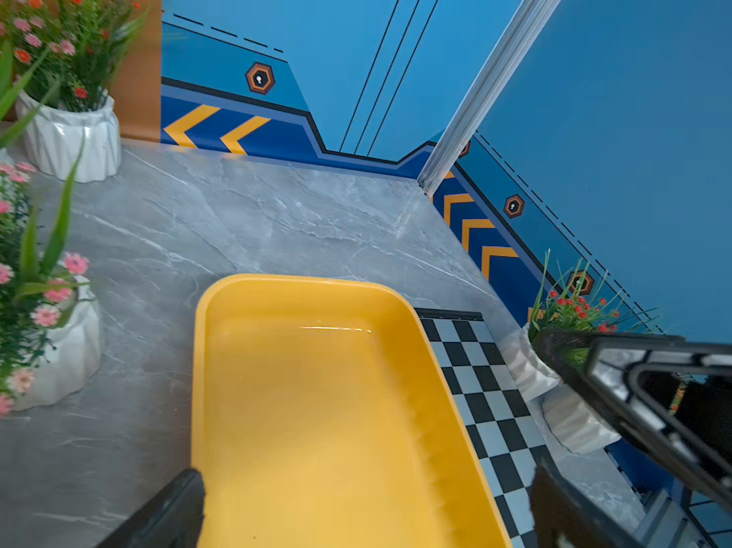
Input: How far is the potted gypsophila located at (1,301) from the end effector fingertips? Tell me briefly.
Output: Estimated at 21.5 centimetres.
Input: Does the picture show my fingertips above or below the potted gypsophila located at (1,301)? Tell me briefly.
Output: The fingertips appear below the potted gypsophila located at (1,301) in the picture.
